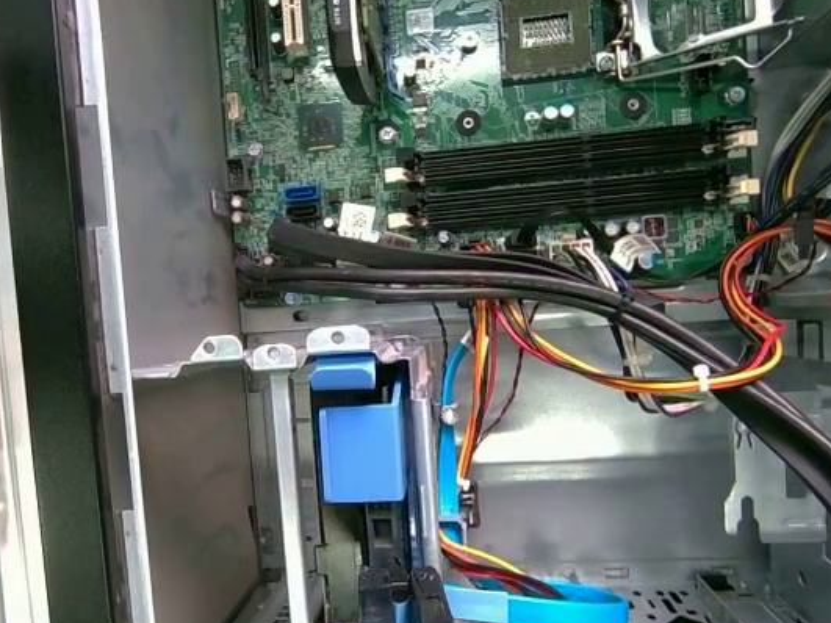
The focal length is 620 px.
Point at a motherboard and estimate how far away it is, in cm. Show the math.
Position in the image: (413, 107)
Edge pixels: (226, 124), (751, 124)
Size in the image = 751 - 226 = 525 px
True size ≈ 24.2 cm
Depth = focal length · true size / size in the image = 620 · 24.2 / 525 = 28.6 cm
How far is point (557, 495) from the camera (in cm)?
31.3
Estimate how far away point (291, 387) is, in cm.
17.5
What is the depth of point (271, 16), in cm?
30.2
